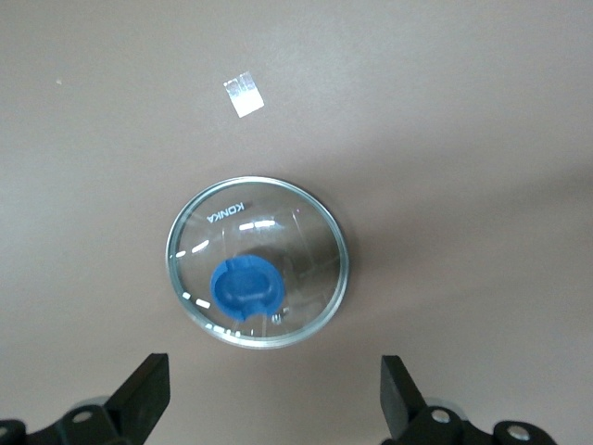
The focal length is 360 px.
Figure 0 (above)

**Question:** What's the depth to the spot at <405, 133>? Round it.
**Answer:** 30 centimetres

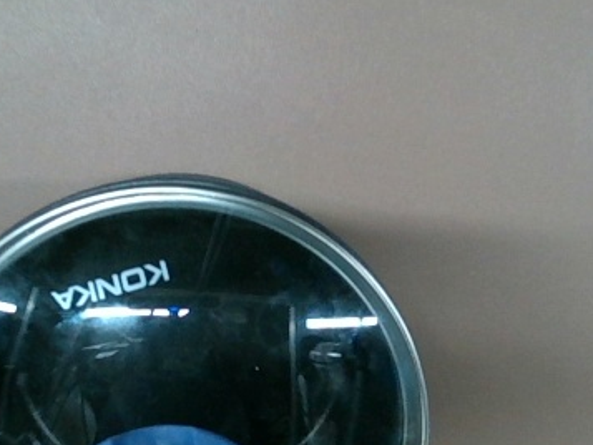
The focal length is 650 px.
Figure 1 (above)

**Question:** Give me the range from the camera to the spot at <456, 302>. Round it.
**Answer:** 31 centimetres

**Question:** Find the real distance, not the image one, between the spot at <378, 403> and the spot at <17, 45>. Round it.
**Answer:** 20 centimetres

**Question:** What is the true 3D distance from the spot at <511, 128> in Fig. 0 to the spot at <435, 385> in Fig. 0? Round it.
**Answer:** 26 centimetres

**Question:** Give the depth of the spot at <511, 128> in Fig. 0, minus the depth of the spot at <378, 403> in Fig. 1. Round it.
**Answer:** 7 centimetres

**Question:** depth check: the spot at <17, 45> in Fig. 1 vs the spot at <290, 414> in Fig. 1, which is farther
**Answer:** the spot at <17, 45> in Fig. 1

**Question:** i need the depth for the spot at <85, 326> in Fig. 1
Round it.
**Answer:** 21 centimetres

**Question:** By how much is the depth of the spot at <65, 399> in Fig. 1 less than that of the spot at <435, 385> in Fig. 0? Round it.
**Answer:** 15 centimetres

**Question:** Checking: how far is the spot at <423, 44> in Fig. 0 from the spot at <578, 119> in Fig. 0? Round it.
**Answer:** 14 centimetres

